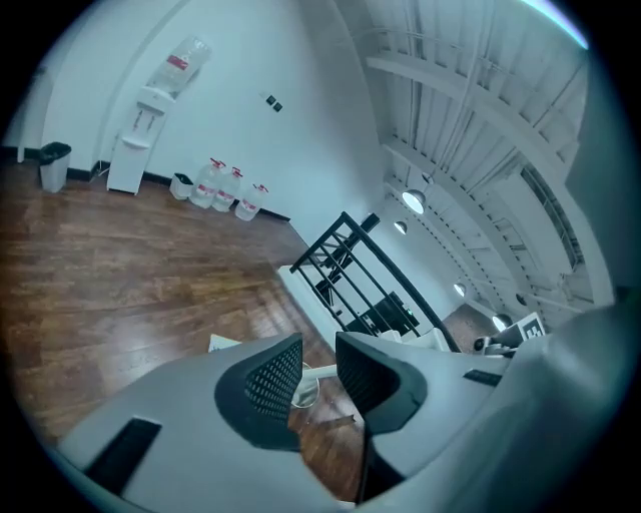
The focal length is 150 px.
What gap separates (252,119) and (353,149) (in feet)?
6.305

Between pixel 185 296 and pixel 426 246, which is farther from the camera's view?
pixel 426 246

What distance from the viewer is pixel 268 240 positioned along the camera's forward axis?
2007mm

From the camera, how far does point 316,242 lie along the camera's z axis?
155.1 cm

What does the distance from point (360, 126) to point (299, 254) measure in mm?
2458

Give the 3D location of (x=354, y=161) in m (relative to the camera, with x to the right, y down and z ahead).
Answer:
(0.683, -1.890, 2.798)

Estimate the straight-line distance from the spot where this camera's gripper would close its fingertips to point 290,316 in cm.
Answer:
138.1

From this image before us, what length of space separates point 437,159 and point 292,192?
2789mm

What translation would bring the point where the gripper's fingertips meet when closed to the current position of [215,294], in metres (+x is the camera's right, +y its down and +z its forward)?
(-0.757, 0.236, 0.828)

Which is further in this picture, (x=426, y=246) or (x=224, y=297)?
(x=426, y=246)

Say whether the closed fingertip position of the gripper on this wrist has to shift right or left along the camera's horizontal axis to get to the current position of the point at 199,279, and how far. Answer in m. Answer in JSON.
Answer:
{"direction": "left", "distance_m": 0.872}

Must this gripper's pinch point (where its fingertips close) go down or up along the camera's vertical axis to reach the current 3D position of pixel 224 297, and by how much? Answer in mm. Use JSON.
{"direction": "down", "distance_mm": 265}

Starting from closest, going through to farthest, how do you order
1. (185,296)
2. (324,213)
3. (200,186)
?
(185,296) < (200,186) < (324,213)

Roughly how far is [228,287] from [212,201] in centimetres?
110.3

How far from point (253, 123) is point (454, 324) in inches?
289.67

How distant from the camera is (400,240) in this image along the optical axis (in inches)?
199.57

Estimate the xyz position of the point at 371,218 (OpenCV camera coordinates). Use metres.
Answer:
(0.798, -0.552, 2.306)

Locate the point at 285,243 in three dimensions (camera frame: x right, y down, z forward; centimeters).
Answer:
(-54.9, -15.3, 234.5)

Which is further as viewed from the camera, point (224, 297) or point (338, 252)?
point (338, 252)

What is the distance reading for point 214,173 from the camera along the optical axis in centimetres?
128.2

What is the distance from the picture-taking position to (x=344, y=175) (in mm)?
2962

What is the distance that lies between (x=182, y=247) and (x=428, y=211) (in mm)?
5385

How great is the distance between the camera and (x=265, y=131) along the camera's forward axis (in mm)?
1442

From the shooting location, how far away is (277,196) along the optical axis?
237.5 cm

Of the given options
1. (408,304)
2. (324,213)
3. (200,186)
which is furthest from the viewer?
(408,304)

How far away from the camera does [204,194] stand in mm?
1324

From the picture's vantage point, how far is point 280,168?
6.557 feet
